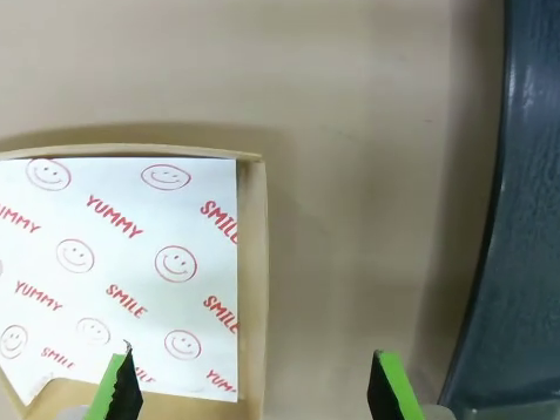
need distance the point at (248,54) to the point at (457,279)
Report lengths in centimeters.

~12.6 cm

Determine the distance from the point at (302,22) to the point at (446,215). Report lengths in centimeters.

~9.2 cm

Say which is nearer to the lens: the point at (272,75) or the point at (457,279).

The point at (272,75)

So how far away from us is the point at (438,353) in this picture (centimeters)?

~18.9 cm

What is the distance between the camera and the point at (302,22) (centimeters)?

~14.0 cm

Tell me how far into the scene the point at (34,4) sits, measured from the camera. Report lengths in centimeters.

~13.6 cm

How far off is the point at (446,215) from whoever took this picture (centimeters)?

~16.4 cm

